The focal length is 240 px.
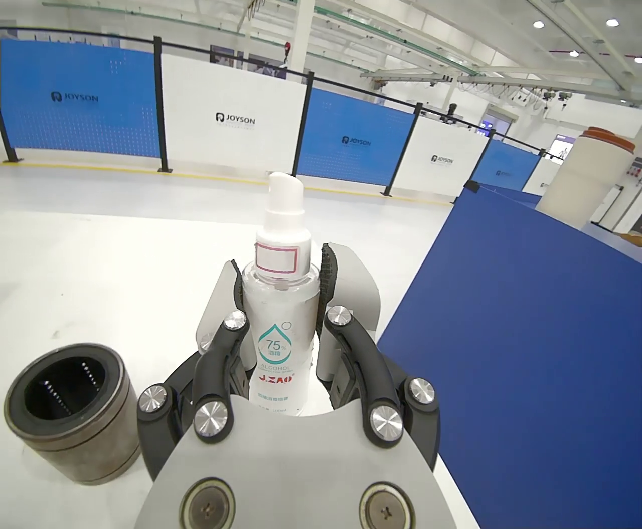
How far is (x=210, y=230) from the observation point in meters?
0.395

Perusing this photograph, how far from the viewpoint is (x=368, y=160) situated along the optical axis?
9.972 ft

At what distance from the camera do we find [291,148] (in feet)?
8.938

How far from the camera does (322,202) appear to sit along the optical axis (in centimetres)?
252.7

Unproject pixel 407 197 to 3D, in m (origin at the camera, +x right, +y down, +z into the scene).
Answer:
(1.409, -0.847, 3.279)

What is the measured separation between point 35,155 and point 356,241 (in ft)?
9.862

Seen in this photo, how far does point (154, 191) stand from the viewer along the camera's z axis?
2040mm

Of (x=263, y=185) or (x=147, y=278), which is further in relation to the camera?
(x=263, y=185)

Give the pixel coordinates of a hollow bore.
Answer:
(70,400)

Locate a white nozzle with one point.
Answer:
[286, 200]

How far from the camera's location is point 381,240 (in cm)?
205.9

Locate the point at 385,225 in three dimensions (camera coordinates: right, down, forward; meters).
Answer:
(0.784, -0.323, 2.345)

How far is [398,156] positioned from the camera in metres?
3.124

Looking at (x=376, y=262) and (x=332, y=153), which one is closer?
(x=376, y=262)

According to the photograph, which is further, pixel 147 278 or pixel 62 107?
pixel 62 107

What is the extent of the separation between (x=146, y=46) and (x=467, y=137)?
3.919m

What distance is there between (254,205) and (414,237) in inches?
59.67

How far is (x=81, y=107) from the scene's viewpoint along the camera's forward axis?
2021 mm

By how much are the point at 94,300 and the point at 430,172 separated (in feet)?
13.058
